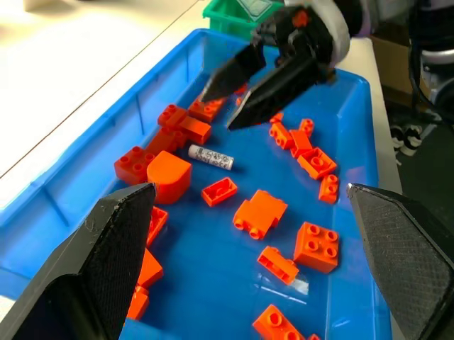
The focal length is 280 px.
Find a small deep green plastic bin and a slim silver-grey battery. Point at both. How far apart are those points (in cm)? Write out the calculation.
Small deep green plastic bin: pixel (229, 19), depth ≈ 35.2 cm
Slim silver-grey battery: pixel (197, 152), depth ≈ 26.2 cm
Offset in the image plane ≈ 17.9 cm
Depth offset = 35.2 - 26.2 = 9.0 cm
Straight-line distance = √(offset in the image plane² + depth offset²) = √(17.9² + 9.0²) = 20.0 cm
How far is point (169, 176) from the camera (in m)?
0.221
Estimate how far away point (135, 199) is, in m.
0.081
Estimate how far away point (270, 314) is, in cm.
17.5
